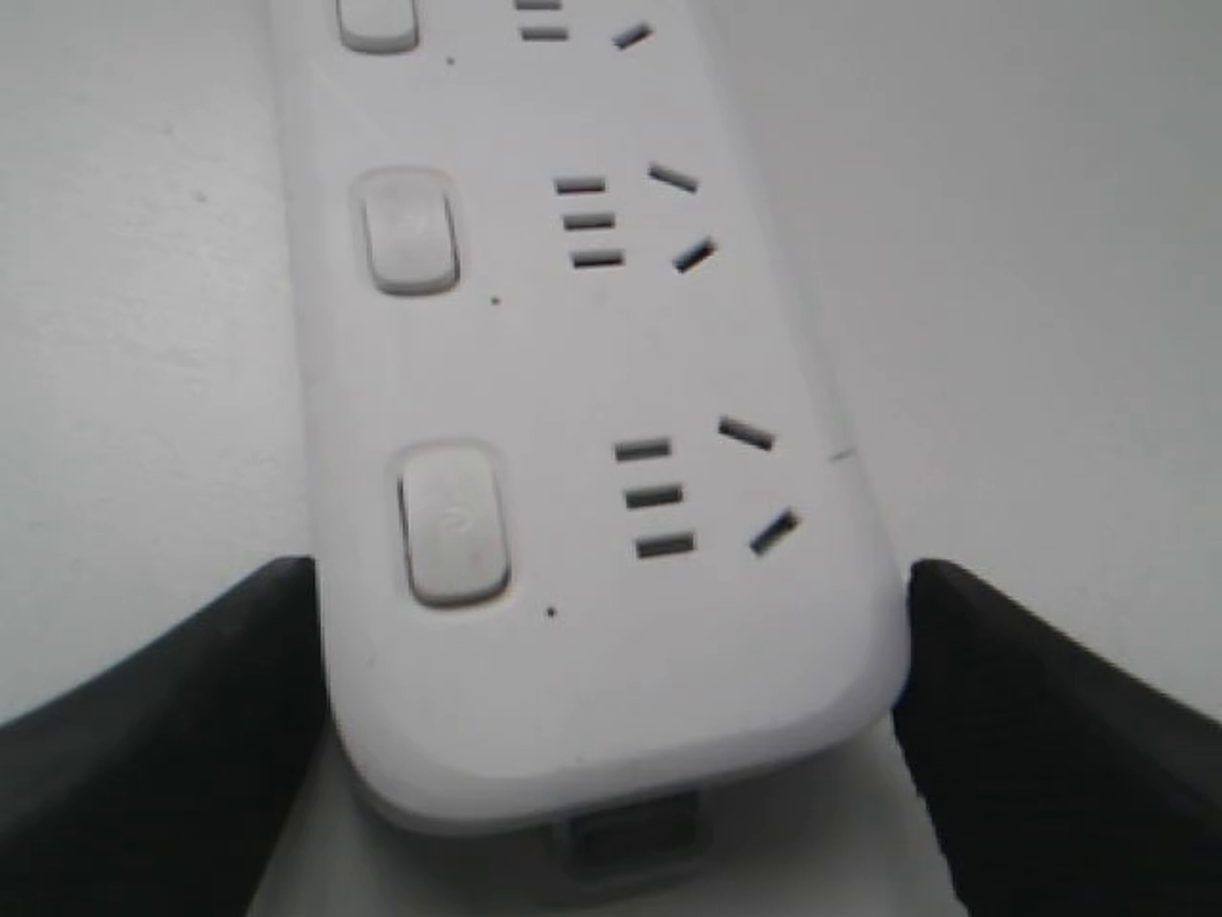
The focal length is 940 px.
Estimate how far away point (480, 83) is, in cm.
14.1
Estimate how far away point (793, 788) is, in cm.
13.4
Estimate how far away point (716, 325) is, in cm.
12.9
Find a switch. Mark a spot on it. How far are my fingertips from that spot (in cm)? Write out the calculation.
Where the fingertips would meet: pixel (620, 666), depth ≈ 12.0 cm
Switch: pixel (451, 501), depth ≈ 11.1 cm
Forward = object depth − fingertip depth = 11.1 − 12.0 = -0.9 cm
Right of the fingertips ≈ -2.0 cm
Down from the fingertips ≈ -2.2 cm
Straight-line distance = √(forward² + right² + down²) = √((-0.9)² + (-2.0)² + (-2.2)²) = 3.1 cm
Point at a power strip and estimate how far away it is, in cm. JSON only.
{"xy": [608, 581], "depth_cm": 11.0}
